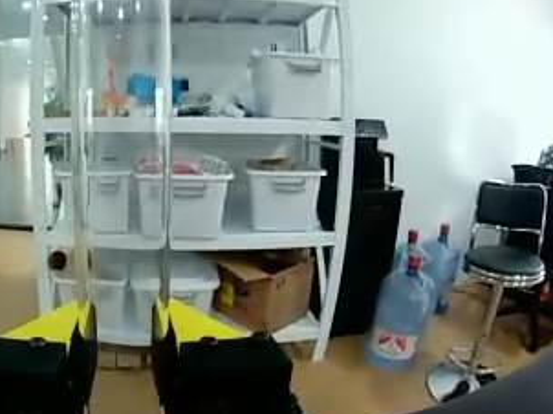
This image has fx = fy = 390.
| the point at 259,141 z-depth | 1818 millimetres. |
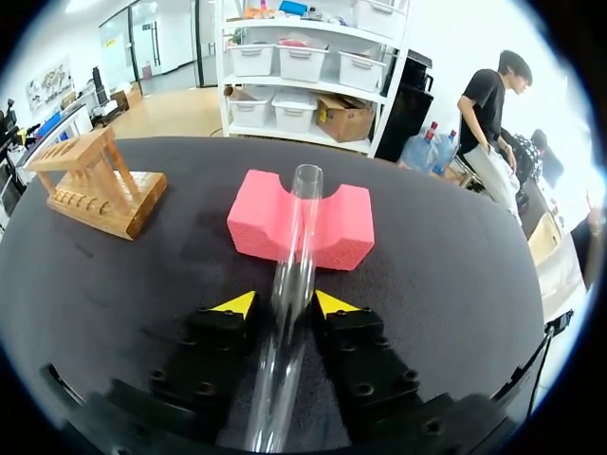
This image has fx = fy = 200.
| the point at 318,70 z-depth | 936 millimetres. |
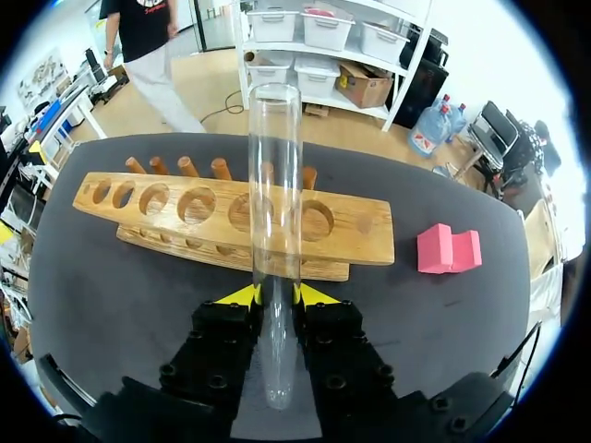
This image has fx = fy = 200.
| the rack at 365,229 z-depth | 91 millimetres. |
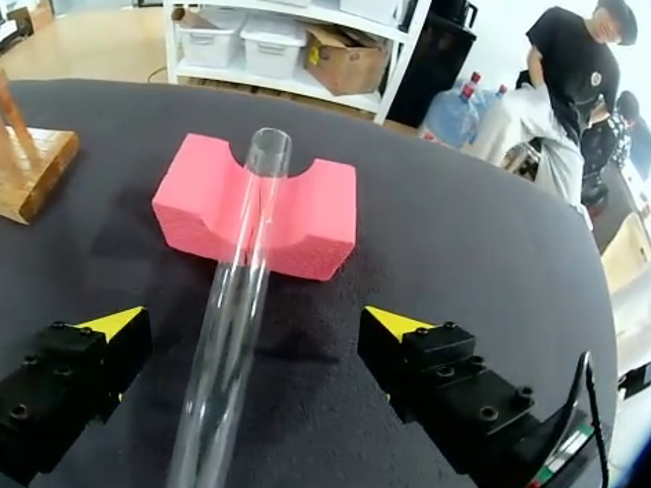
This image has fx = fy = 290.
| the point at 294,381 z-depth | 115 millimetres. |
